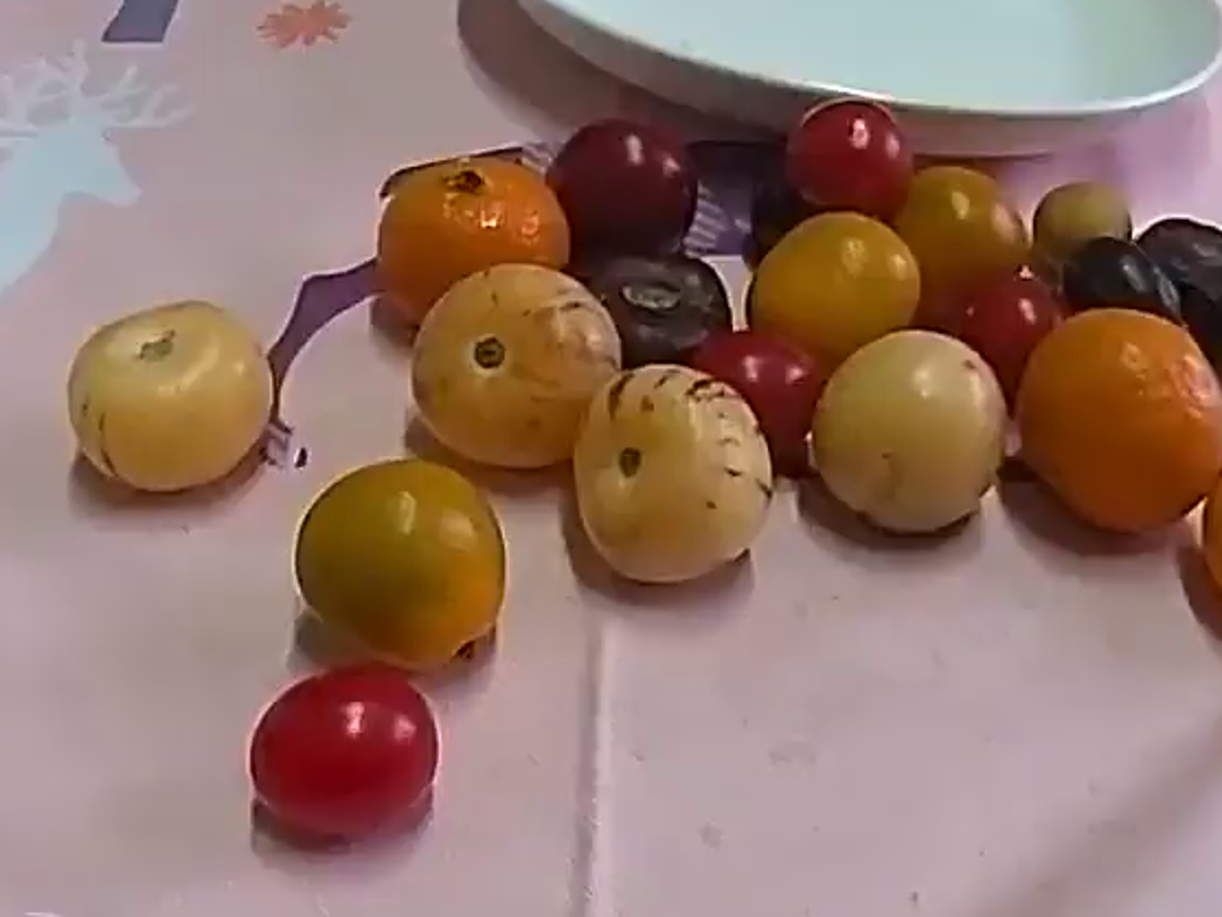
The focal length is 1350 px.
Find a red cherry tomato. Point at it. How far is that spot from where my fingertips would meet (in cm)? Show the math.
Where the fingertips would meet: pixel (656, 912), depth ≈ 13.1 cm
Red cherry tomato: pixel (345, 742), depth ≈ 21.1 cm
Ahead = object depth - fingertip depth = 21.1 - 13.1 = 8.0 cm
Right of the fingertips ≈ -5.0 cm
Down from the fingertips ≈ -0.6 cm
Distance = sqrt(ahead^2 + right^2 + down^2) = sqrt(8.0^2 + (-5.0)^2 + (-0.6)^2) = 9.5 cm
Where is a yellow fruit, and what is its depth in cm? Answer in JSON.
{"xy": [174, 395], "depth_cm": 25.8}
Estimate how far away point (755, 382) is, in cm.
27.6
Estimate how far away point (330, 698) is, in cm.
21.4
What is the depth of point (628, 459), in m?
0.251
